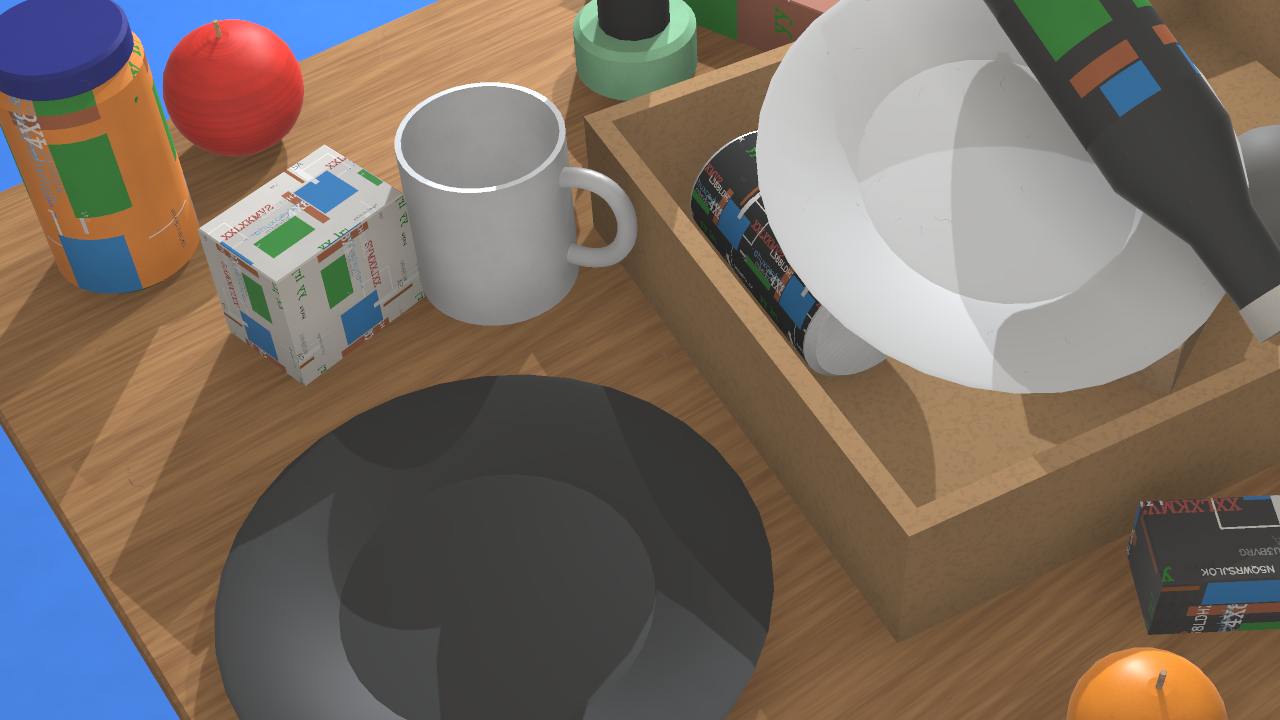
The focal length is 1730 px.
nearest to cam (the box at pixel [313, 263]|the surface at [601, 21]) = The box at pixel [313, 263]
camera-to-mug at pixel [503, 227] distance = 82.9 cm
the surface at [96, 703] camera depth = 162.7 cm
